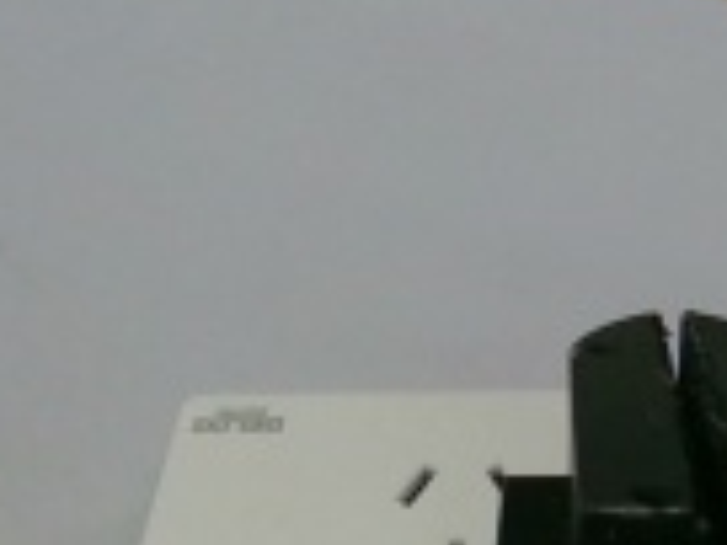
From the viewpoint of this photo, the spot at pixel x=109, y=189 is 28.5 centimetres away.
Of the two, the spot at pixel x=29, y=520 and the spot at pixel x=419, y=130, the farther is the spot at pixel x=419, y=130.
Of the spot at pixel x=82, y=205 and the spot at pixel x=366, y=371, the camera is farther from the spot at pixel x=82, y=205.
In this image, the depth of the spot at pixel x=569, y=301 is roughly 23.9 centimetres.
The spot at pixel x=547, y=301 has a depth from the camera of 24.0 centimetres.
